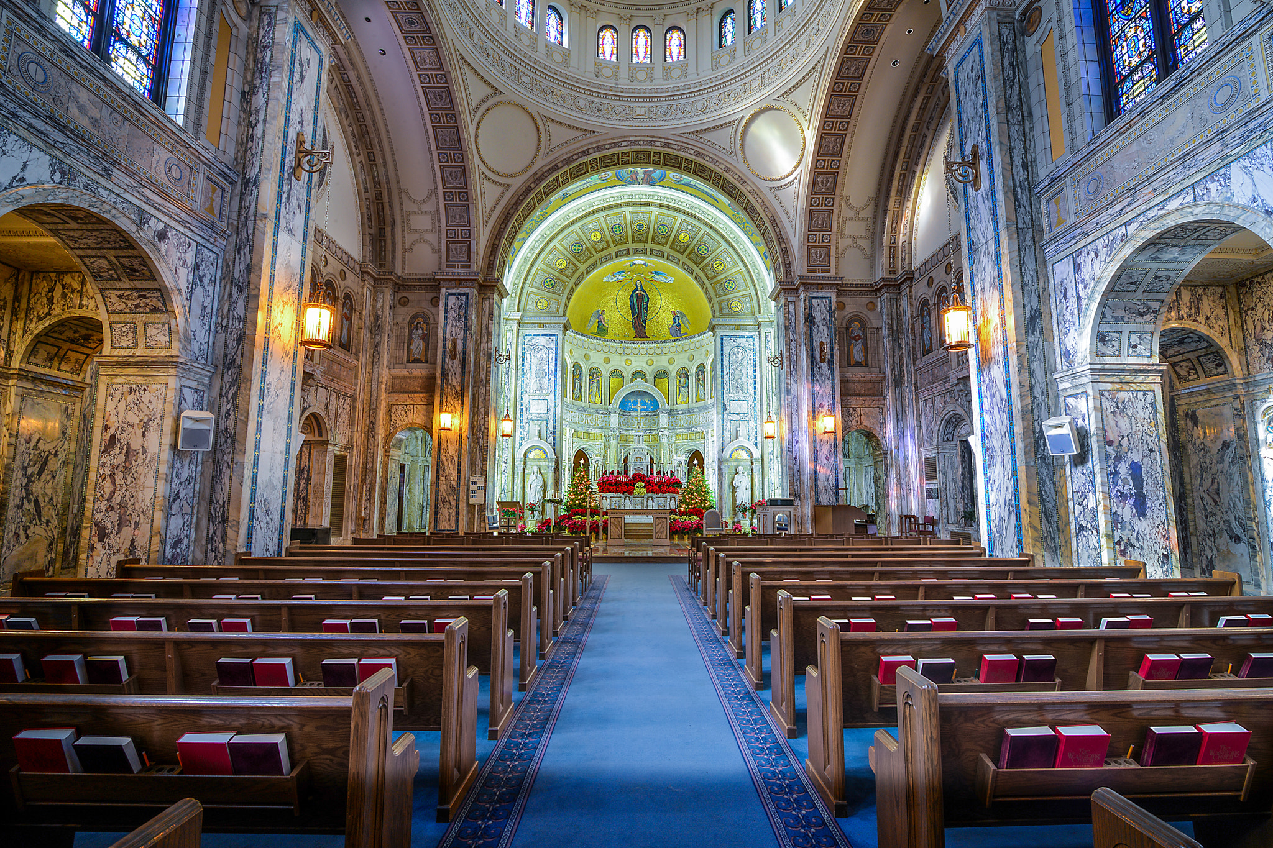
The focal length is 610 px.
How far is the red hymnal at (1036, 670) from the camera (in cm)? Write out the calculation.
Endpoints: (1019, 668), (1055, 668)
Real size ≈ 17.1 cm
Size in the image = 1055 - 1019 = 36 px
Distance from the camera = focal length * real size / size in the image = 610 * 17.1 / 36 = 289.8 cm
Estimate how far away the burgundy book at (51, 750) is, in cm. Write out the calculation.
Endpoints: (15, 750), (74, 750)
Real size ≈ 18.7 cm
Size in the image = 74 - 15 = 59 px
Distance from the camera = focal length * real size / size in the image = 610 * 18.7 / 59 = 193.3 cm
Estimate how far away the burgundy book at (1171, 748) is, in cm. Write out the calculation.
Endpoints: (1143, 746), (1201, 745)
Real size ≈ 19.0 cm
Size in the image = sqrt((1201 - 1143)^2 + (746 - 745)^2) = 58 px
Distance from the camera = focal length * real size / size in the image = 610 * 19.0 / 58 = 199.8 cm
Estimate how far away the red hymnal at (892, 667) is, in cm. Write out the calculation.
Endpoints: (878, 665), (915, 665)
Real size ≈ 18.9 cm
Size in the image = 915 - 878 = 37 px
Distance from the camera = focal length * real size / size in the image = 610 * 18.9 / 37 = 311.6 cm
